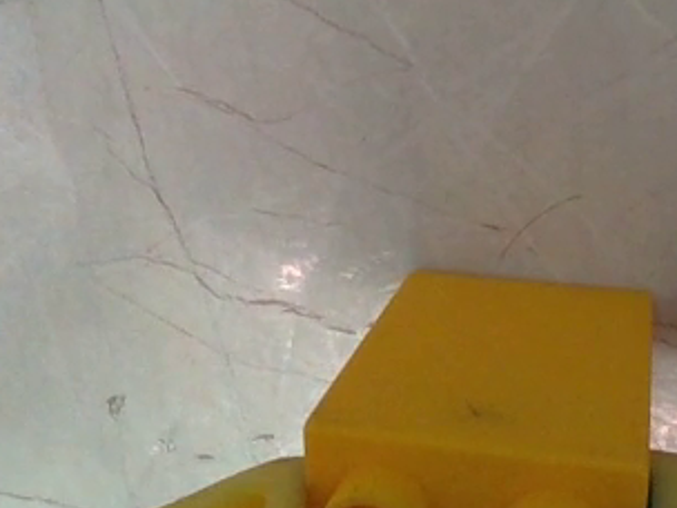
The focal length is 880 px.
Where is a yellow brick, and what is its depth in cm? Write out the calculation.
Location: (477, 444)
Endpoints: (307, 489), (648, 495)
Apparent size = √((648 − 307)² + (495 − 489)²) = 341 px
True size ≈ 3.1 cm
Depth = focal length × true size ÷ apparent size = 880 × 3.1 ÷ 341 = 8.0 cm
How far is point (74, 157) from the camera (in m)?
0.12
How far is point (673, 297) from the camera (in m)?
0.11
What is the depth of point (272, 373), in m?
0.13
